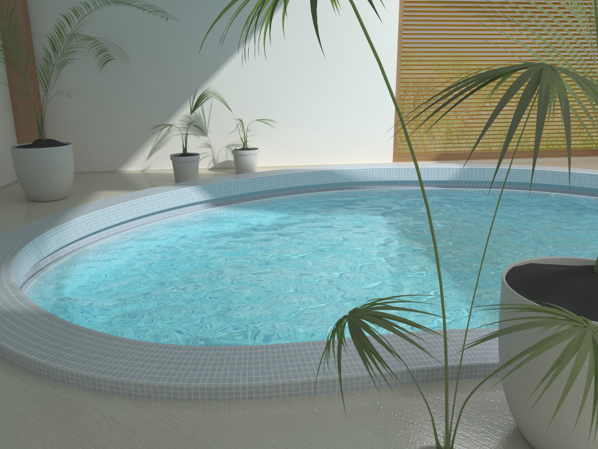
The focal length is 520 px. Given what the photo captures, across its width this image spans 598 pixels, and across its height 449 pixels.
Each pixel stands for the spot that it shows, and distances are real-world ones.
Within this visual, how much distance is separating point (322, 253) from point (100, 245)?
2.28m

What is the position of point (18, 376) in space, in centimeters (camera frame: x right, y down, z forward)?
(-135, 73, 250)

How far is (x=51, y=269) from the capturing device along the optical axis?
4.64 m

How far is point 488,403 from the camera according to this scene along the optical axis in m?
2.27

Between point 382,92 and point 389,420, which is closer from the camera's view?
point 389,420

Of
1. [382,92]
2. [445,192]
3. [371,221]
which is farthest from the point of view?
[382,92]

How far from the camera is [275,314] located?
3.72 meters

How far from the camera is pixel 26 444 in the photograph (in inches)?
80.1

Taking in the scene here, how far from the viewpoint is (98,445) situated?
2026mm

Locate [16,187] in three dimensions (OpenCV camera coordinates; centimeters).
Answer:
(-377, -49, 691)

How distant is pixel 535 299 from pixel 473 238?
12.5 feet

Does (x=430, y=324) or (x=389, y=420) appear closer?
(x=389, y=420)

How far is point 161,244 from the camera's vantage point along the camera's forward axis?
17.6ft

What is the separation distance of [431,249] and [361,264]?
846 mm

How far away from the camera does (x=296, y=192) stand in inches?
301

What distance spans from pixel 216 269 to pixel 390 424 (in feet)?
9.06

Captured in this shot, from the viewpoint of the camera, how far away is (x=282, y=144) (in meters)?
8.29

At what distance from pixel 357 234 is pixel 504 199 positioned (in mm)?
2739

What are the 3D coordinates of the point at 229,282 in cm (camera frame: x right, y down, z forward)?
(-58, 48, 432)

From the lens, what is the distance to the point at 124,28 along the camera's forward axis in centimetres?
753

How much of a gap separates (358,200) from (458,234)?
74.3 inches

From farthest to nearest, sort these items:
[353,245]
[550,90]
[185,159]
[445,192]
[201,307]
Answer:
[445,192] > [185,159] > [353,245] > [201,307] > [550,90]
